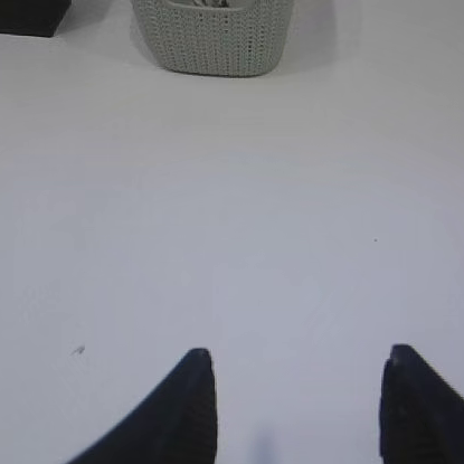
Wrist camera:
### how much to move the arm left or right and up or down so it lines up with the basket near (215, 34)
Left by 64 millimetres; up by 43 millimetres

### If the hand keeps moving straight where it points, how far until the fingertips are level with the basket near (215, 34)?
428 millimetres

